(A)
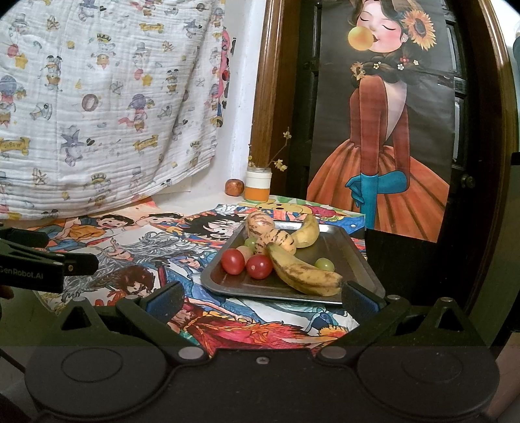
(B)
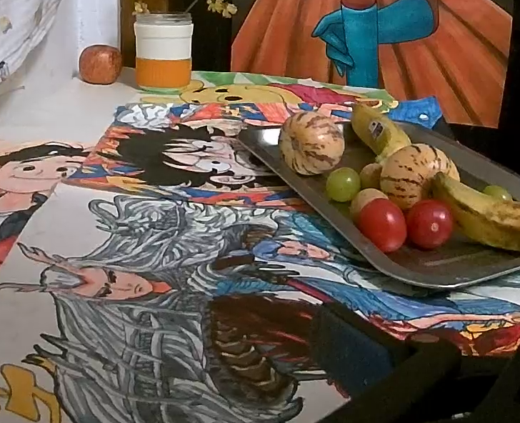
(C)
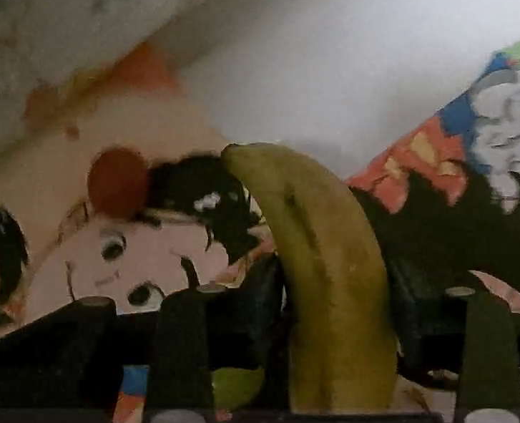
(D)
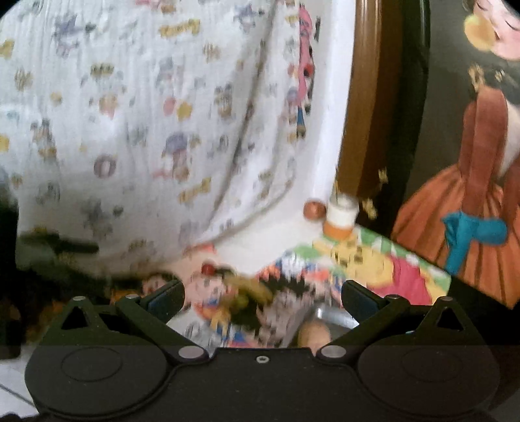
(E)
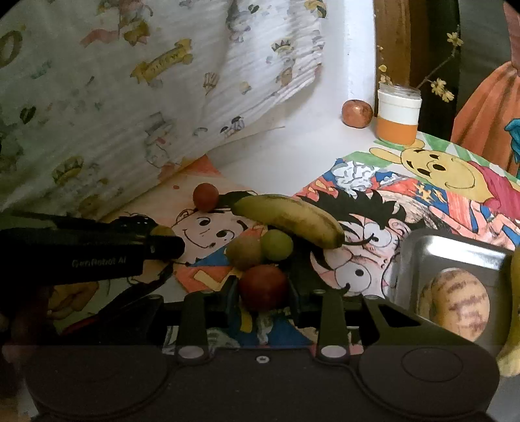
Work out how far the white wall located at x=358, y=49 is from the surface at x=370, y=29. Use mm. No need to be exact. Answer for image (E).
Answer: 61
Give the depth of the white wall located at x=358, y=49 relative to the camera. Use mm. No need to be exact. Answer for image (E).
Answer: 405
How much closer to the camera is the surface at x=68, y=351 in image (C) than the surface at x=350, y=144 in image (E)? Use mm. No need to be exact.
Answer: 307
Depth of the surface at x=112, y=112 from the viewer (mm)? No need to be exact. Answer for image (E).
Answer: 183
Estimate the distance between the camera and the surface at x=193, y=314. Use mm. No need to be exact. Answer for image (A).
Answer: 209
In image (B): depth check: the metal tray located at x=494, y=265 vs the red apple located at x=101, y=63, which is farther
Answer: red apple
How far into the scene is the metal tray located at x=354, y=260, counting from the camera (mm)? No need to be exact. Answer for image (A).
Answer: 333
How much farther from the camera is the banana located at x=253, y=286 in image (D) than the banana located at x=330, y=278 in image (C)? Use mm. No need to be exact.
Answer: 305
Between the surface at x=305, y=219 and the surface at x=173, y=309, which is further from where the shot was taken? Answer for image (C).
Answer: surface at x=305, y=219
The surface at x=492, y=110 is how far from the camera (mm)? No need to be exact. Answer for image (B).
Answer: 1076
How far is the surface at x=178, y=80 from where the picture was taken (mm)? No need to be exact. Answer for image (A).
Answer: 511
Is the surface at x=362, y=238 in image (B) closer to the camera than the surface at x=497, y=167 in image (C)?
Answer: no
